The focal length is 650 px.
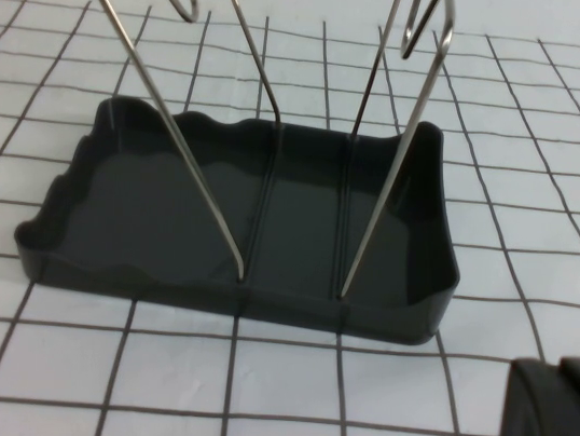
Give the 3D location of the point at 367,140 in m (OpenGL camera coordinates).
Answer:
(0.049, 0.050, -0.420)

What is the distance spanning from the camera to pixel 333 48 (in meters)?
0.55

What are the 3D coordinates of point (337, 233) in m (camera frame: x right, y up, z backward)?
(0.028, -0.009, -0.376)

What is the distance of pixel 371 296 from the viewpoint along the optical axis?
1.121 ft

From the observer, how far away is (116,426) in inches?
10.53

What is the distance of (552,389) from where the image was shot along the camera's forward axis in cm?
10.1

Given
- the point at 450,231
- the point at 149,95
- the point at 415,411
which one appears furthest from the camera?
the point at 149,95

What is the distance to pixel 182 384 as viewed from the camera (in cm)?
28.6

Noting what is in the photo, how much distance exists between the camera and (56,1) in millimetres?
546

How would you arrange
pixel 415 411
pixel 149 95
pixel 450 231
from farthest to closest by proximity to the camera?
pixel 149 95
pixel 450 231
pixel 415 411

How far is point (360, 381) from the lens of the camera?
0.983 feet

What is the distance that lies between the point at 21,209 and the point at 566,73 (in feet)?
1.49

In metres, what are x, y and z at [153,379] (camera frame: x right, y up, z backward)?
(-0.060, -0.071, -0.286)

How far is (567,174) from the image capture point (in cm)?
45.5

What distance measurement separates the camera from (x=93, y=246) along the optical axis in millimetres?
343

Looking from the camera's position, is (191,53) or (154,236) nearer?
(154,236)

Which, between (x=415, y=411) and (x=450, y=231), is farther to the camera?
(x=450, y=231)

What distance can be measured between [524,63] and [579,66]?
5.3 cm

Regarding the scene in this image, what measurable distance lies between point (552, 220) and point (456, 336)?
0.13 meters

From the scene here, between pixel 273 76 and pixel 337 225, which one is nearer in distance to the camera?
pixel 337 225

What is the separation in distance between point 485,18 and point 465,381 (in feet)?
1.24

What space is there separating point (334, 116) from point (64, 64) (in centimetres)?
19.7

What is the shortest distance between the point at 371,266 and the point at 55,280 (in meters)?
0.16
